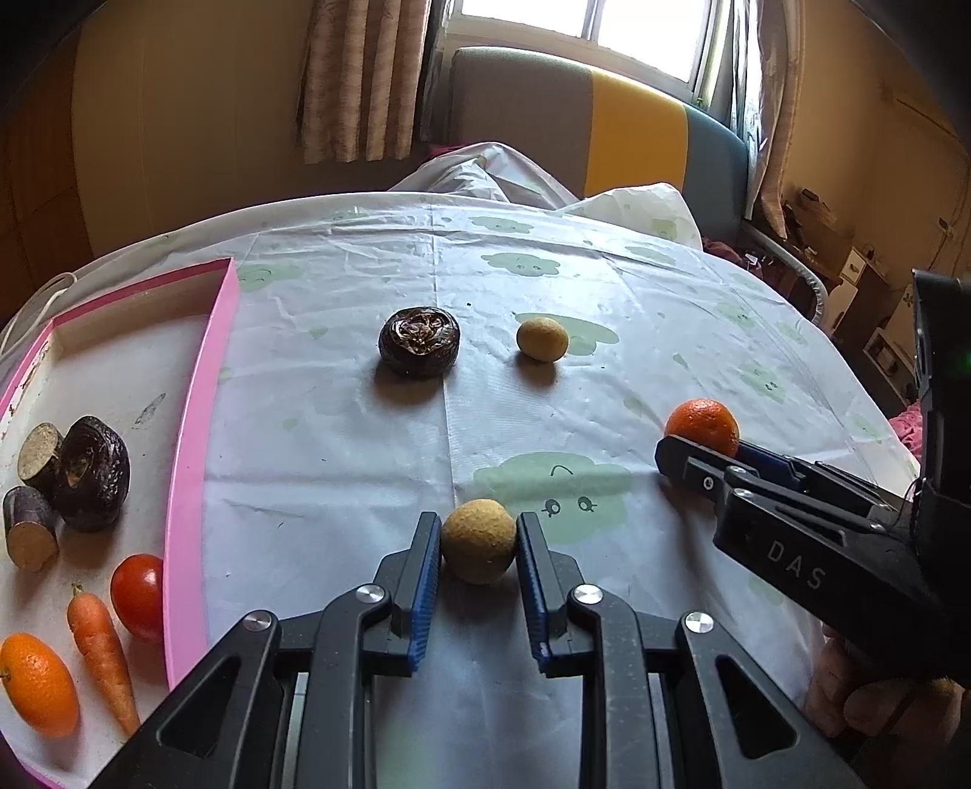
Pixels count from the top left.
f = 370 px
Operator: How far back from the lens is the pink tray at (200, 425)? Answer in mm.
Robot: 126
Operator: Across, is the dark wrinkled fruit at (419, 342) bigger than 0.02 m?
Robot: yes
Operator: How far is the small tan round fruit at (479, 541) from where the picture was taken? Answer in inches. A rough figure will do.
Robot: 4
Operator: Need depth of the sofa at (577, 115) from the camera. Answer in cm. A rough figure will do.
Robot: 75
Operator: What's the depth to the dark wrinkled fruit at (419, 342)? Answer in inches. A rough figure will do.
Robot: 7
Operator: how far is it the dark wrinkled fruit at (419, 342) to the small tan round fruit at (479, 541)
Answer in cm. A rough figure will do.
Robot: 10
